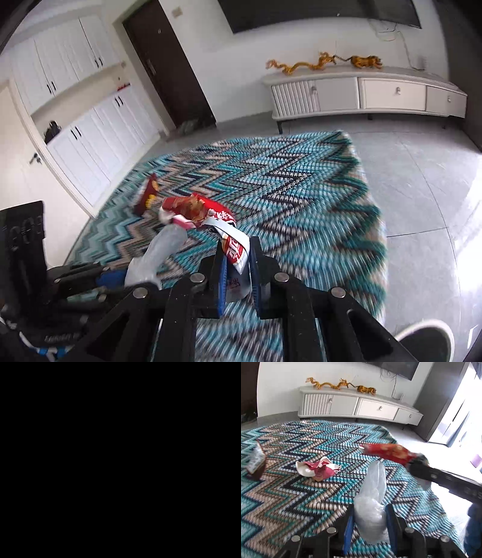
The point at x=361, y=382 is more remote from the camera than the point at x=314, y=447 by 110.2 cm.
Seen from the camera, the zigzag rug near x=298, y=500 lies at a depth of 15.2 cm.
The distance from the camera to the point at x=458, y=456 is 207.2 cm.
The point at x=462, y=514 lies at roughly 83.8 cm from the camera.
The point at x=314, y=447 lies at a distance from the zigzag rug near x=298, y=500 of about 12.8 cm.
